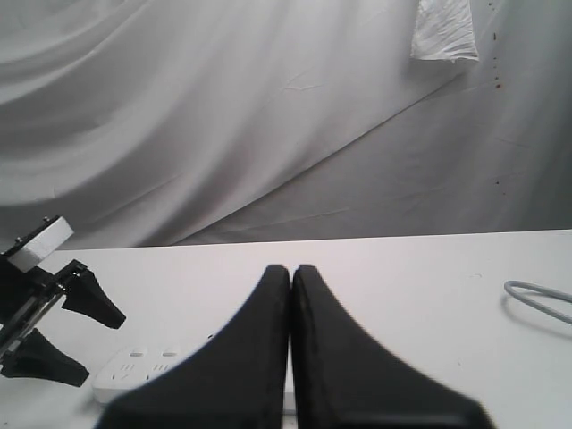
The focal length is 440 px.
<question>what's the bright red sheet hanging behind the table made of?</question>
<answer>The sheet is grey, looks like fabric.</answer>
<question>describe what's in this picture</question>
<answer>A white table in front of a hanging grey sheet, with black gripper-like parts at the left edge, a large dark pointed shape at bottom centre, low white objects on the tabletop and a grey cable-like loop at right.</answer>
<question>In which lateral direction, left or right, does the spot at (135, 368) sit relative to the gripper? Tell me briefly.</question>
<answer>From what I can see, left.</answer>
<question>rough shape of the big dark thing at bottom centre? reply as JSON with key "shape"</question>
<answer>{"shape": "triangular"}</answer>
